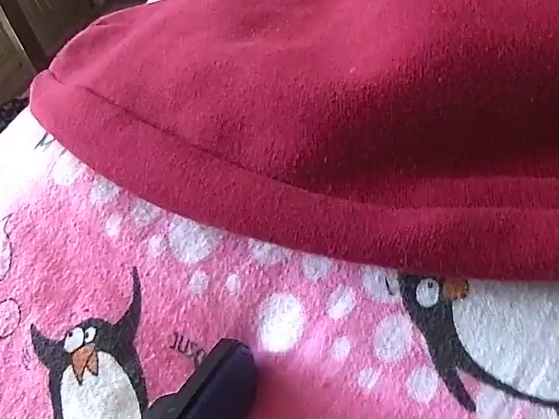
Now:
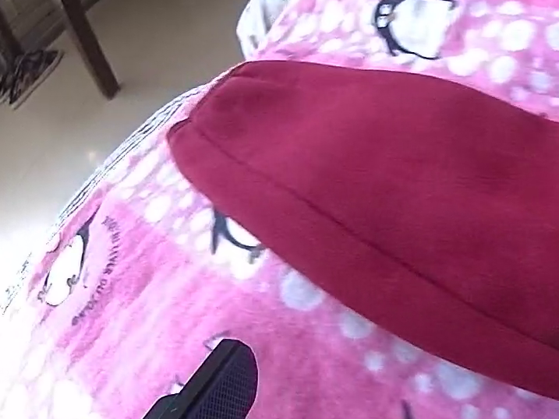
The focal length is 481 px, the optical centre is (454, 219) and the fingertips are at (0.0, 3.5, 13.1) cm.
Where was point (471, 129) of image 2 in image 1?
[246, 0]
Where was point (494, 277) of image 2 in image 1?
[217, 109]
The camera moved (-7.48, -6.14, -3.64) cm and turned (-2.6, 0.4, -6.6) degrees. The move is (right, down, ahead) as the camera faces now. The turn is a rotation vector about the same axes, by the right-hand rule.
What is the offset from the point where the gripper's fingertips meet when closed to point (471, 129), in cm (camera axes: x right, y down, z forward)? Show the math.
In image 1: (246, 0)
Lens distortion: too large to triangulate
Depth ≈ 18.6 cm
Right of the camera = (x - centre x) × depth / focal length = (471 - 454) × 18.6 / 481 = 0.7 cm
Down from the camera = (y - centre y) × depth / focal length = (129 - 219) × 18.6 / 481 = -3.5 cm
Offset = (right, down, depth) - fingertips = (0.7, -3.5, 18.6) - (0.0, 3.5, 13.1) = (0.7, -7.0, 5.5) cm
If I closed now, would that point be between the fingertips? no
